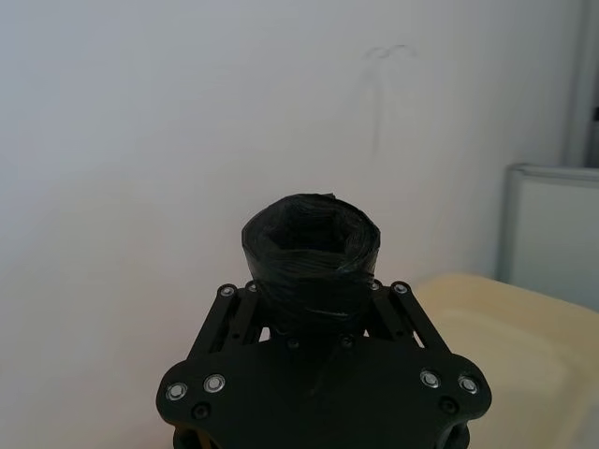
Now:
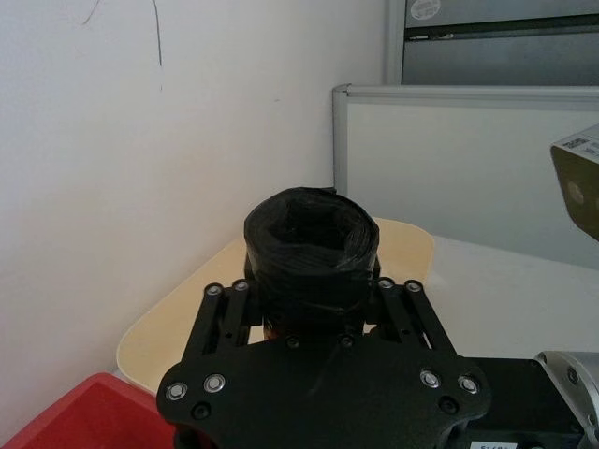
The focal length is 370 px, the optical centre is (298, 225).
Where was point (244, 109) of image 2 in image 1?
[427, 189]
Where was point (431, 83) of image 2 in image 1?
out of view
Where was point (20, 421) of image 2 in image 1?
hidden
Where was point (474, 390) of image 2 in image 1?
on the gripper
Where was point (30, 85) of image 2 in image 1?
[298, 179]
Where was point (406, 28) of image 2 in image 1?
[595, 108]
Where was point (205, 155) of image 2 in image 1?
[393, 226]
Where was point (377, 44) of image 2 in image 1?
[558, 122]
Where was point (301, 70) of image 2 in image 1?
[479, 154]
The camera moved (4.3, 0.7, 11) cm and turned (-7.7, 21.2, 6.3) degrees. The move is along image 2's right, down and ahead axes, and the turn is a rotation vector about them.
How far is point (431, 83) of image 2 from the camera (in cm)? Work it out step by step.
Match in image 1: out of view, so can't triangulate
Depth by eye ≈ 80.2 cm
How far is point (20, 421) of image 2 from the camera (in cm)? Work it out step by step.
Match in image 1: hidden, so can't triangulate
Depth by eye ≈ 34.6 cm
